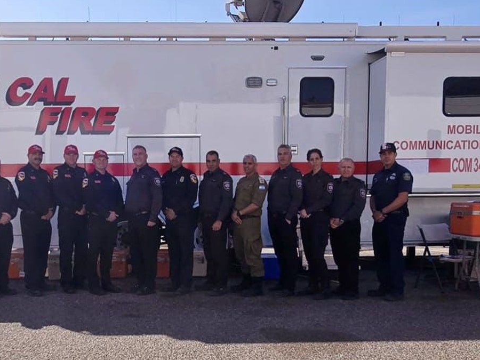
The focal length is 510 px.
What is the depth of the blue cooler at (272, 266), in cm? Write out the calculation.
Edges: (269, 252), (273, 280)
True size ≈ 37.8 cm
Apparent size = √((273 − 269)² + (280 − 252)²) = 28 px
Depth = focal length × true size ÷ apparent size = 510 × 37.8 ÷ 28 = 688.5 cm
